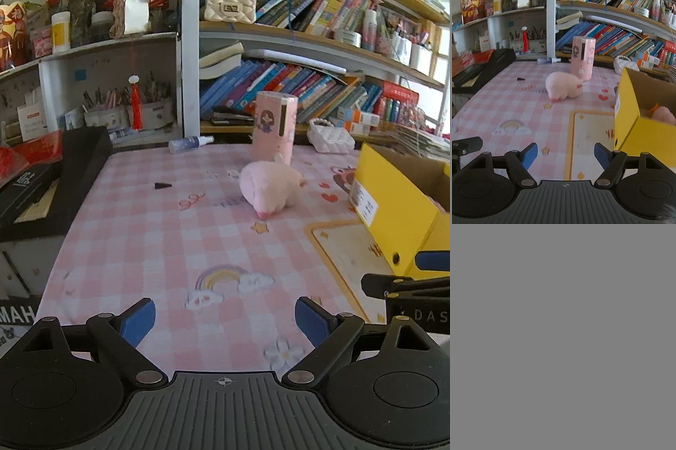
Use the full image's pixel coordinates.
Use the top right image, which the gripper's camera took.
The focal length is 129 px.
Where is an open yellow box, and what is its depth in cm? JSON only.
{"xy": [654, 136], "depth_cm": 16.5}
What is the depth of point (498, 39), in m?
0.68
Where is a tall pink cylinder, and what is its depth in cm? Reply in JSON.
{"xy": [583, 57], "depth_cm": 40.4}
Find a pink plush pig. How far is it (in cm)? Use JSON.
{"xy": [564, 87], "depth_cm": 34.4}
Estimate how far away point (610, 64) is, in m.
0.62
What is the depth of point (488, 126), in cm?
28.0
